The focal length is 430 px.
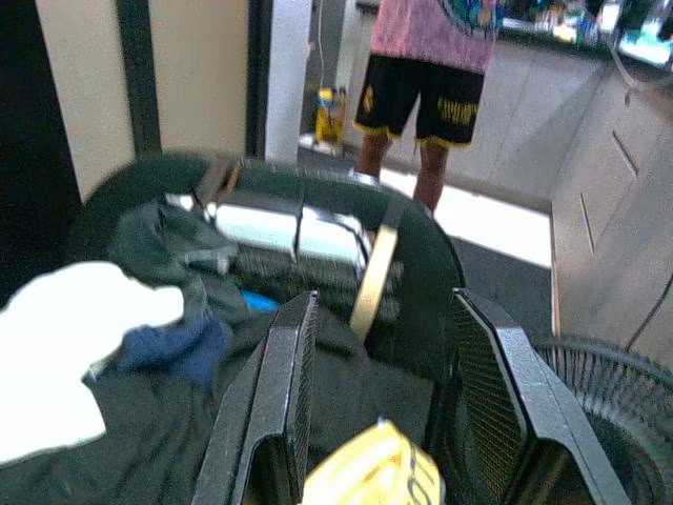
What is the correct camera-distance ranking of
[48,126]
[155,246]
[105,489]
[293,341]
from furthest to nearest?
[48,126] → [155,246] → [105,489] → [293,341]

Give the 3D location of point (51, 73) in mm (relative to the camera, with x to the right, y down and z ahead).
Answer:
(-251, -151, 368)

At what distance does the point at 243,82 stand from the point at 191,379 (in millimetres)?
900

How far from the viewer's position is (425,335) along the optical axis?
1.363 ft

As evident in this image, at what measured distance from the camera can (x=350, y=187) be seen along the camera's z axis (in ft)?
1.314

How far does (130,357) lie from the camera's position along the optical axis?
0.237 metres

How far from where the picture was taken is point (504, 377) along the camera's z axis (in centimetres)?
7.6

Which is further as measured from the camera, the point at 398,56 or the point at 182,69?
the point at 398,56

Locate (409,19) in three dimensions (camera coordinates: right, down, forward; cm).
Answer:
(17.4, -56.2, 104.8)

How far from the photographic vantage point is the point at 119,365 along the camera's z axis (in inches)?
9.26

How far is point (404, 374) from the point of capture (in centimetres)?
44.2

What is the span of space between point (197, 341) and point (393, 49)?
1.030m

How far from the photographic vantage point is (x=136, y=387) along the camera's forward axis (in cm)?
22.3

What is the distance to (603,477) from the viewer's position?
62 mm

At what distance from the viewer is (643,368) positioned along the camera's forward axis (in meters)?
0.436

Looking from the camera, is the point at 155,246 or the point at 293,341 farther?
the point at 155,246

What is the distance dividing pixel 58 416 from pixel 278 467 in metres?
0.180

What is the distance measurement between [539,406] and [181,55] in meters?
0.915

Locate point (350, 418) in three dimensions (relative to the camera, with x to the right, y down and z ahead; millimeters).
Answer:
(7, 96, 238)

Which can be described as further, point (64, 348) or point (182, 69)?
point (182, 69)

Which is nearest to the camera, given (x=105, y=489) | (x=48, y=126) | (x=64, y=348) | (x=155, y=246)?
(x=105, y=489)

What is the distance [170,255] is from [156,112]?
0.605 m

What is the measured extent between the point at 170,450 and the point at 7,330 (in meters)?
0.115
